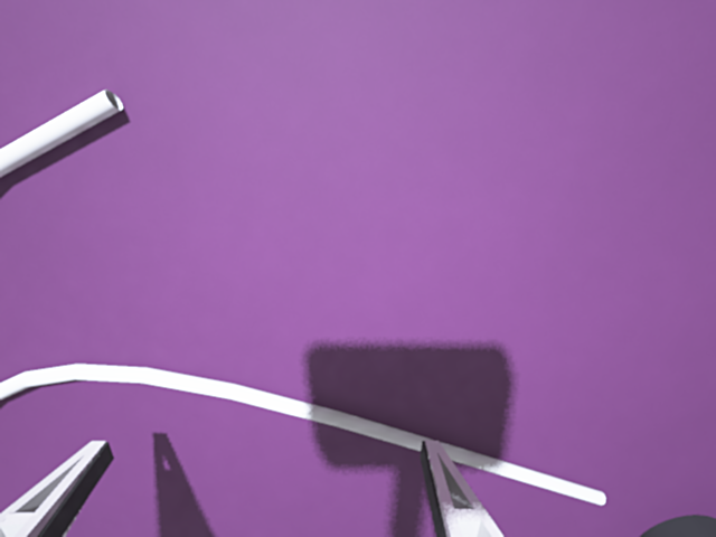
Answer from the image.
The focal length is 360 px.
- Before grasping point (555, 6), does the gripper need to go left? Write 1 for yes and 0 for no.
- 0
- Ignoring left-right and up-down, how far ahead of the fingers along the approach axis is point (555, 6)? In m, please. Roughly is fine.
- 0.03 m
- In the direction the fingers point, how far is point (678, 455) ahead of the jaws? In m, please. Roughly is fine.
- 0.02 m
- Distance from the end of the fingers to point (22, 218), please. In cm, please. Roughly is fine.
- 10 cm
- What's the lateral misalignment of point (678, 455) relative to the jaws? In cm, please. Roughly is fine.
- right by 17 cm
